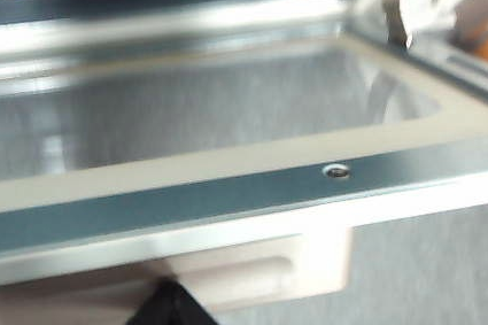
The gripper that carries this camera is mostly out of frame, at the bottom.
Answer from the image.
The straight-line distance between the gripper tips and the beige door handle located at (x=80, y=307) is 3 cm.
